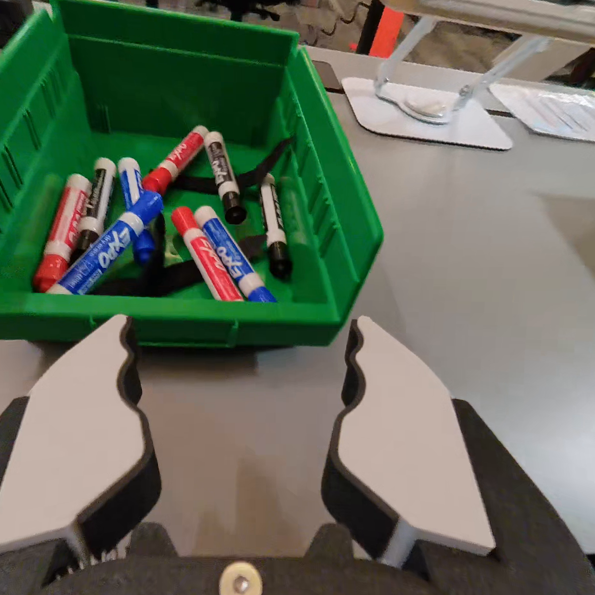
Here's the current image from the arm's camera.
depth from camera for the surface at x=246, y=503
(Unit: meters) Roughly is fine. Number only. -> 0.18
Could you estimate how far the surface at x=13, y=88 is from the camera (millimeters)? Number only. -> 222
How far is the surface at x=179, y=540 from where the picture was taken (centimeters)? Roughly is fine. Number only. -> 16
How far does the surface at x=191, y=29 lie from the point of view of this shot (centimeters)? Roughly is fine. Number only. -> 34
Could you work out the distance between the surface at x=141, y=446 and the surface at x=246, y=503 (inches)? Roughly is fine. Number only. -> 5
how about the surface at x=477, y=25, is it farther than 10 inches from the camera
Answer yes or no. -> Yes
